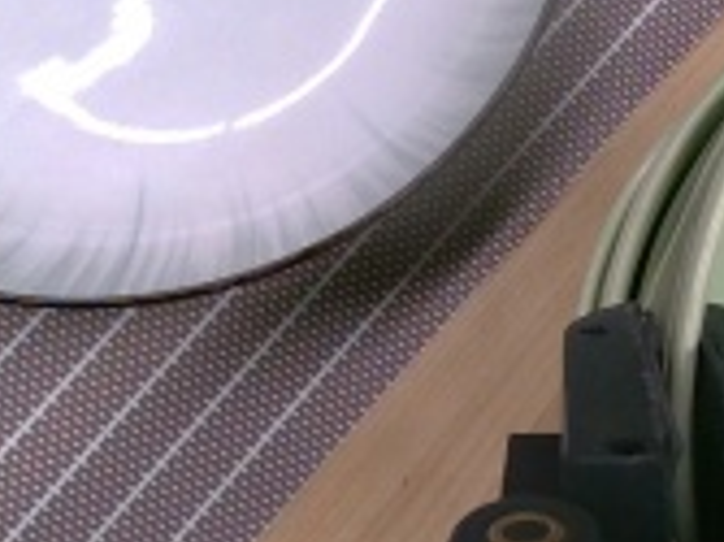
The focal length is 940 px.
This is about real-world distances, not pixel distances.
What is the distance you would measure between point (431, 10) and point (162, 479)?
0.112m

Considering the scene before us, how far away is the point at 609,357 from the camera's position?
0.093 m

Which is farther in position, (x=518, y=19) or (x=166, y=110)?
(x=166, y=110)

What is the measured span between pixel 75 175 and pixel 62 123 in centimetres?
1.1

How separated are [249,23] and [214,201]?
0.038 m

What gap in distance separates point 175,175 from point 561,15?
0.089m

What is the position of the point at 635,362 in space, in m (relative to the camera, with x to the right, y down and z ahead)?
(0.027, 0.009, 0.091)

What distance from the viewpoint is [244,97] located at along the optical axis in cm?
20.6

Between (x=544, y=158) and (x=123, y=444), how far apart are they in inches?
4.23

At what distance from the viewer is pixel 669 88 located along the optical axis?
0.206 meters

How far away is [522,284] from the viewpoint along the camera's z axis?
20.5 cm

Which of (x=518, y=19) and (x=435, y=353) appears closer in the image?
(x=518, y=19)

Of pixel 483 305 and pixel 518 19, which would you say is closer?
pixel 518 19

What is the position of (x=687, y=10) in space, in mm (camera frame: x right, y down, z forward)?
(73, -59, 206)

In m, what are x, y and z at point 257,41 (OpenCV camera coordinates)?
(-0.020, -0.047, 0.206)

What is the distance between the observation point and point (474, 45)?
0.188 meters

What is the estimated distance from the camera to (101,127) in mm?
207

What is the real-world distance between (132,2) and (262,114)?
1.34 inches

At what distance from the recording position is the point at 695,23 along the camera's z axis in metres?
0.206

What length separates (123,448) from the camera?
209mm

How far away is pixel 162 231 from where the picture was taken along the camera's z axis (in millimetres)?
196
